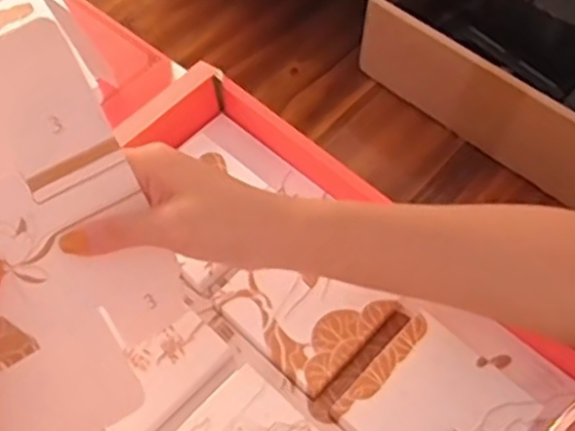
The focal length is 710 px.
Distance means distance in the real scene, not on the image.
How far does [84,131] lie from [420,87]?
1.023ft

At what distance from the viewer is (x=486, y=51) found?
0.60 m

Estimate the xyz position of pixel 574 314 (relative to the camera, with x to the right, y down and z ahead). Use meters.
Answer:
(0.155, 0.053, 0.411)

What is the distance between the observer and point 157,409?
16.41 inches

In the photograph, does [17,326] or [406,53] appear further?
[406,53]

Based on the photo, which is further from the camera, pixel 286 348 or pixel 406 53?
pixel 406 53

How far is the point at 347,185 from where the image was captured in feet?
1.60

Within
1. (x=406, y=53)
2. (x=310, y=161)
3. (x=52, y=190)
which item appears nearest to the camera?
(x=52, y=190)

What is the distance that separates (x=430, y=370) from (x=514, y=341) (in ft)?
0.20

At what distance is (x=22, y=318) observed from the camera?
359 millimetres

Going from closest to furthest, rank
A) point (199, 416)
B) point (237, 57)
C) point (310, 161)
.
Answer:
1. point (199, 416)
2. point (310, 161)
3. point (237, 57)

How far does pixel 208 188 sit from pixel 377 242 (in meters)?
0.09

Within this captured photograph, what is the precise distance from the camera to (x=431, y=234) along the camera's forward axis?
0.39 metres

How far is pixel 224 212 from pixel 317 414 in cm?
15.0

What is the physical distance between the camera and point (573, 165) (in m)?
0.51

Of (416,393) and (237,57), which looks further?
(237,57)

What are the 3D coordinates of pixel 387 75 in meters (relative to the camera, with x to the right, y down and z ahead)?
(0.081, -0.117, 0.595)

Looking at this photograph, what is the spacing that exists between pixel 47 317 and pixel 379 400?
193 mm

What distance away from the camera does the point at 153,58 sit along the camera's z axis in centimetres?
59.6

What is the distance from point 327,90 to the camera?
0.61 m

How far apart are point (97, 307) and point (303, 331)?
13.2 centimetres

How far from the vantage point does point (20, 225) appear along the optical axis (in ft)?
1.15

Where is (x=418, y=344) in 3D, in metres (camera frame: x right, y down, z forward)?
(0.076, 0.076, 0.440)
